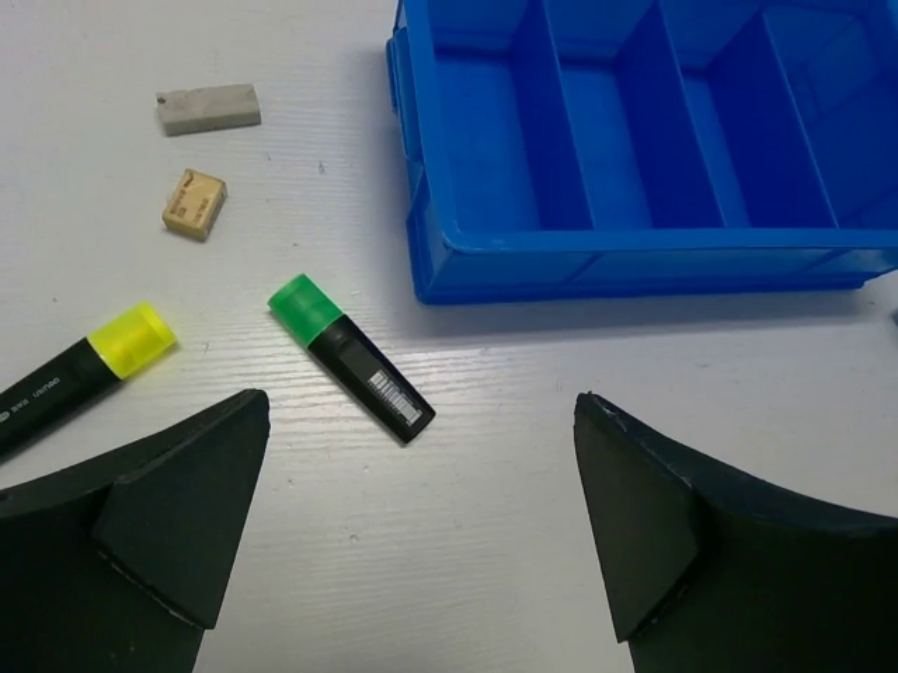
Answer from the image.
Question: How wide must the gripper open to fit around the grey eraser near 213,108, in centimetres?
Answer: 2.5 cm

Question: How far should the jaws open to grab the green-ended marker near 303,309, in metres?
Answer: 0.026 m

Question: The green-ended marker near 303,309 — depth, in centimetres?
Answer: 28.4 cm

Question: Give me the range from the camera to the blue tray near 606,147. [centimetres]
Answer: 37.6 cm

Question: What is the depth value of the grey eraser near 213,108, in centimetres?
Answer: 31.4 cm

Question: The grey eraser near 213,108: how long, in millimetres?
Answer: 54 mm

